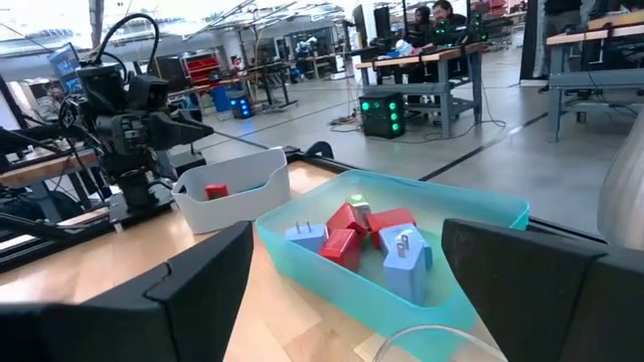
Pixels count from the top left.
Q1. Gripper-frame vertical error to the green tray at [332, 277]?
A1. In the end effector's frame, the vertical correction needed to align with the green tray at [332, 277] is 0.139 meters down.

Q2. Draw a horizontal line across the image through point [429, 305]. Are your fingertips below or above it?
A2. In the image, the fingertips are above point [429, 305].

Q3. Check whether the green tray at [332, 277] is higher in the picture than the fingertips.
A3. No.

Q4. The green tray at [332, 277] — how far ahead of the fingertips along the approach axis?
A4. The forward offset of the green tray at [332, 277] from the gripper's fingertips along the approach axis is 0.160 meters.

